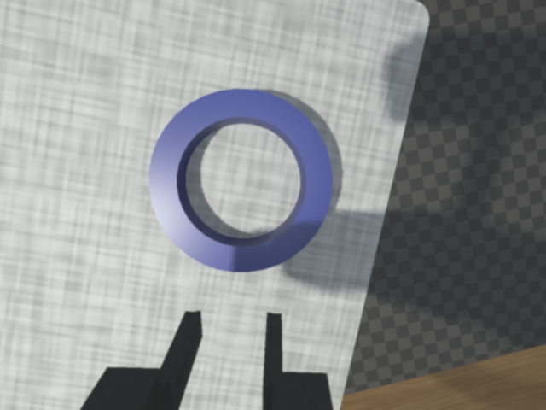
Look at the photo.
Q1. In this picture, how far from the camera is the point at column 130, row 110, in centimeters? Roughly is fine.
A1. Roughly 19 cm.

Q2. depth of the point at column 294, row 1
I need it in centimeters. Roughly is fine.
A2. The point at column 294, row 1 sits about 19 cm away.

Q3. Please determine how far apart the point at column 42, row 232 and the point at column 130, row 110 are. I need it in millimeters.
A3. That's roughly 98 mm.

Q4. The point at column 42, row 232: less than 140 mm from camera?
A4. nope

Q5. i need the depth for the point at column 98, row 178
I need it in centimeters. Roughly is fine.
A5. Maybe 20 cm.

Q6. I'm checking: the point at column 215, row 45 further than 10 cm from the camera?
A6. yep

